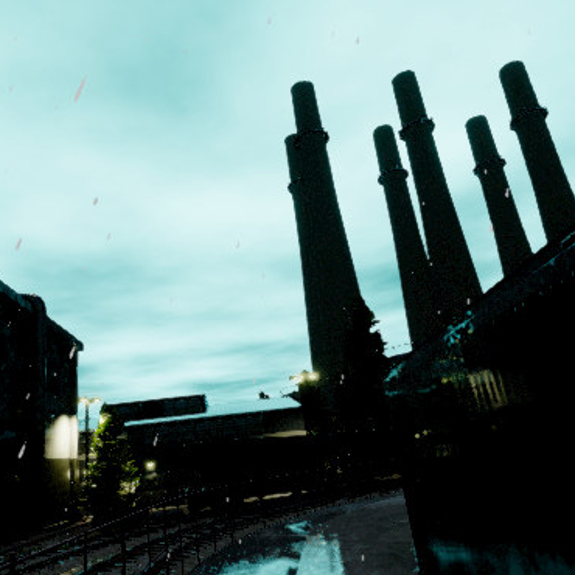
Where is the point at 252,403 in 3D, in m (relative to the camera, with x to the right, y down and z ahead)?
(-4.21, 13.68, 56.69)

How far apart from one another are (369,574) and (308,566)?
2008mm

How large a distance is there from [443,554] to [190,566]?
1112cm

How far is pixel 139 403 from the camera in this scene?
50.1 m

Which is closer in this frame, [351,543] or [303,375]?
[351,543]

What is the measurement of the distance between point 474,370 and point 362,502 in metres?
27.7

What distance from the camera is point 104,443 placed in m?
41.2

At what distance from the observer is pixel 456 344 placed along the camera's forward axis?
16.3 ft

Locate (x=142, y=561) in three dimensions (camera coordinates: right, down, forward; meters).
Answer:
(-4.82, 9.13, 15.62)

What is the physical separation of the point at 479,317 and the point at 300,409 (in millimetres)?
45602

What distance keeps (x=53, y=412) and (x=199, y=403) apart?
15.5 m

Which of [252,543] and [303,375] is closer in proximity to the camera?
[252,543]

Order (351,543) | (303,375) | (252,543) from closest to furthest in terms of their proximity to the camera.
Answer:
(351,543) → (252,543) → (303,375)

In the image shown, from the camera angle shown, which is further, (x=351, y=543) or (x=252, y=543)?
(x=252, y=543)

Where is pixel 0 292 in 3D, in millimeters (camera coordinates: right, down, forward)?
(-18539, 498, 30448)

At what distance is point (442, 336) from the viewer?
5396 millimetres

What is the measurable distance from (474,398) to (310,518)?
22234 mm

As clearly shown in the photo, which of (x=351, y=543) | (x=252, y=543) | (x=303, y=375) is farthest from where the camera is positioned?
(x=303, y=375)

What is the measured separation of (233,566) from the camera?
558 inches

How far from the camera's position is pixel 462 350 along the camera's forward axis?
15.9 ft

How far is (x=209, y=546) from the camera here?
17.8 m

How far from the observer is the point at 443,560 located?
5.95 metres

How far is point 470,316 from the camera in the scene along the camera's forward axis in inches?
185
